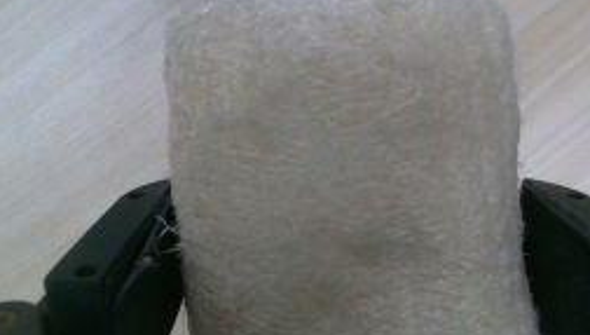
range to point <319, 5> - 7 centimeters
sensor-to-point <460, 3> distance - 7 centimeters
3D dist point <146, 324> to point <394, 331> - 4 centimeters
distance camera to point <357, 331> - 7 centimeters
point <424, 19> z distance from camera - 7 centimeters
